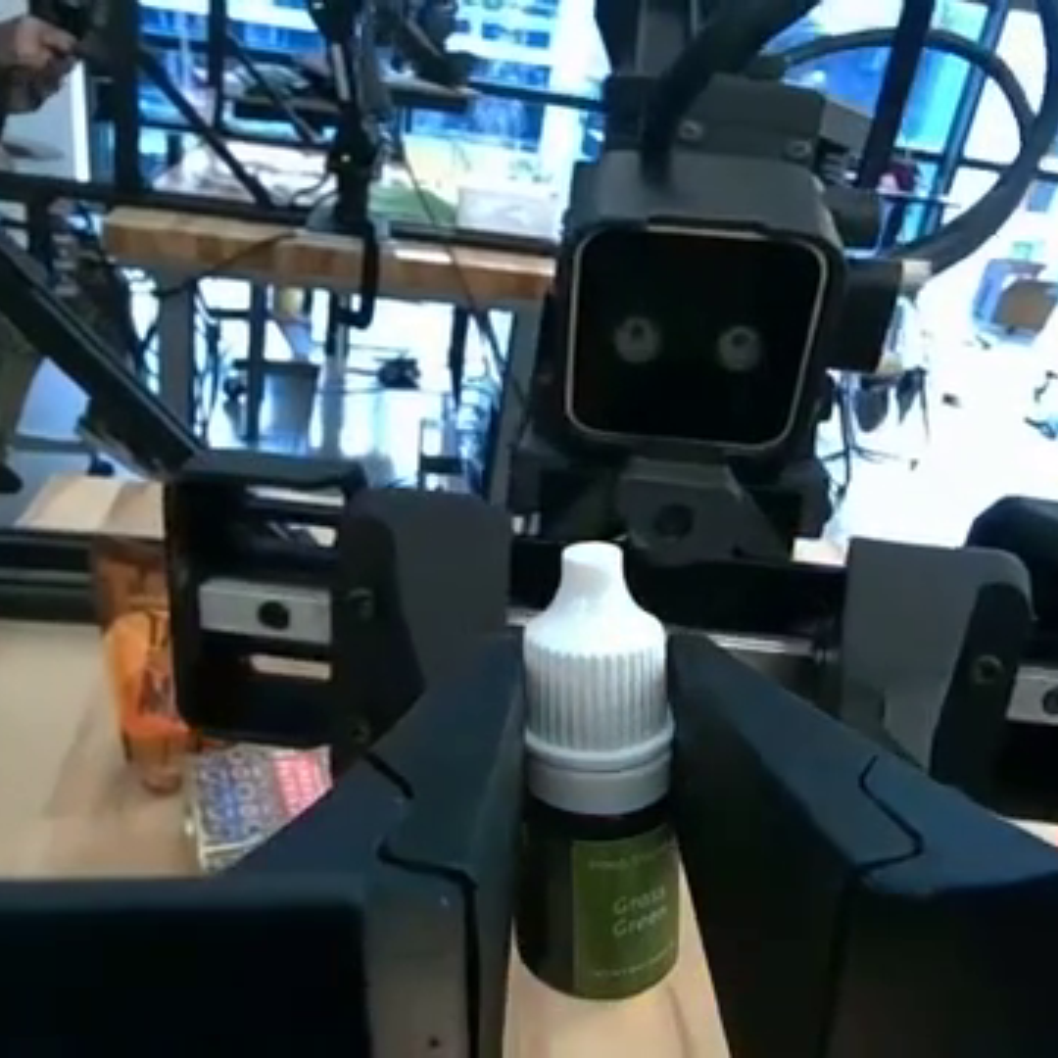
Could you tell me whether the white cap near (x=601, y=730) would fit into a gap 30 millimeters wide? Yes or no?

yes

What is the maximum extent of the white cap near (x=601, y=730)? In mm, please. No need to be exact.

27 millimeters

I'd like the distance from the camera to the white cap near (x=601, y=730). In mm, please. No need to be exact.

94 millimeters

